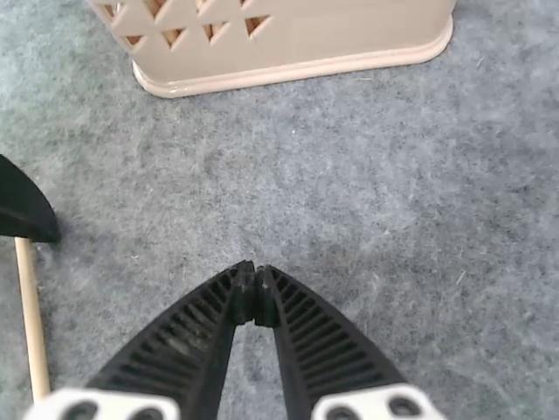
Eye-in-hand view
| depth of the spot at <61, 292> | 162 millimeters. |
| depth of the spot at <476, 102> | 170 millimeters. |
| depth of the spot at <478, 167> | 162 millimeters. |
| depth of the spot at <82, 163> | 178 millimeters. |
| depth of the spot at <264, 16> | 148 millimeters. |
